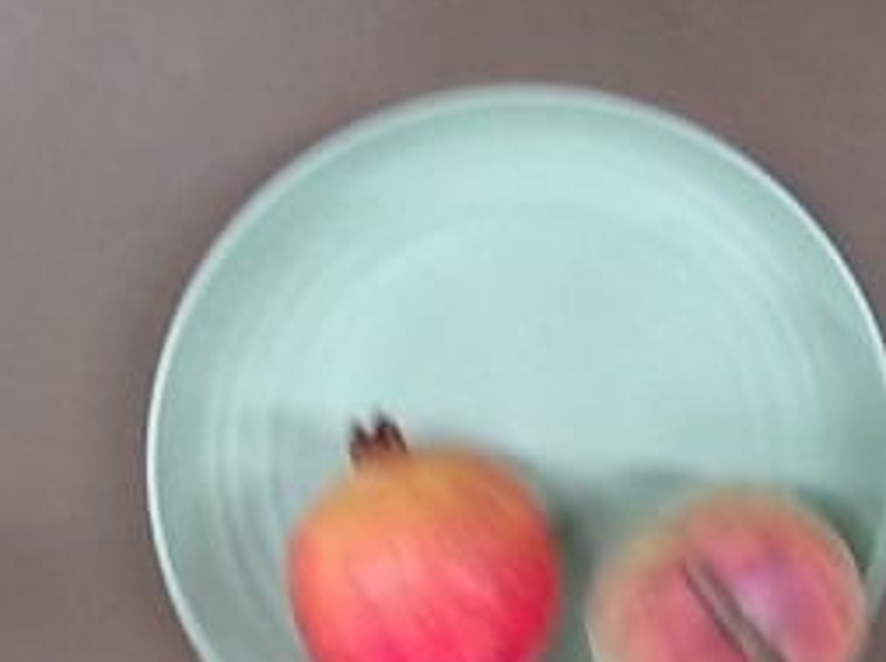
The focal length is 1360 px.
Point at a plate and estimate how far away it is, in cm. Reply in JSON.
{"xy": [544, 271], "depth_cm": 42.2}
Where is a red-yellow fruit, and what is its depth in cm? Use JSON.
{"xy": [418, 565], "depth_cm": 35.7}
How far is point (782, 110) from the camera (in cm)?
42.2
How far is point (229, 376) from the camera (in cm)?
41.3
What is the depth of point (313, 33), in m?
0.410
